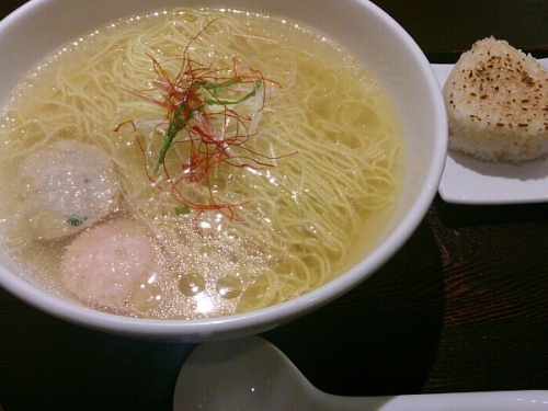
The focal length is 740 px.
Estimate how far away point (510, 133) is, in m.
0.37
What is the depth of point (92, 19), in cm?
35.2
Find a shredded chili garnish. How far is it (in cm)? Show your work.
Location: (200, 129)
Edges: (197, 208), (213, 22)
Size in pixels = sqrt((213 - 197)^2 + (208 - 22)^2) = 187 px
True size ≈ 8.0 cm
Distance from the camera = focal length * true size / size in pixels = 740 * 8.0 / 187 = 31.7 cm
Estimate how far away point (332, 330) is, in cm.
30.3
